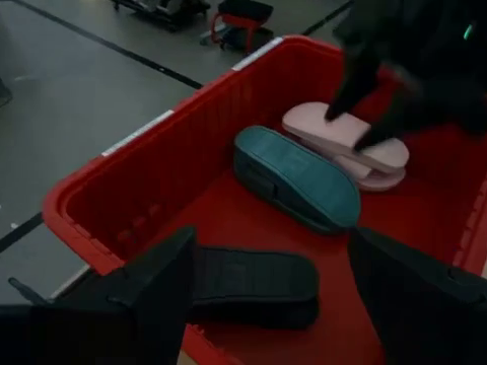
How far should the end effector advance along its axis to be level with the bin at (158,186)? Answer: I'd say 40.0 cm.
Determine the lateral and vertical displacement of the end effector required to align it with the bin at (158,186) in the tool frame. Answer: Aligning the claw with the bin at (158,186) in the gripper frame takes 14.8 cm to the left and 12.6 cm down.
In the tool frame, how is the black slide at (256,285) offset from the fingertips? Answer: Go 0.5 cm to the right, 21.6 cm down and 26.5 cm forward.
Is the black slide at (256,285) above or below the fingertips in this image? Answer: In the image, the black slide at (256,285) is below the fingertips.
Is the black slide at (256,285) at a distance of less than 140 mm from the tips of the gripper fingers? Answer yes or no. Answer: No.
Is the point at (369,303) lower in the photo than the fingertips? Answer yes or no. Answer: Yes.
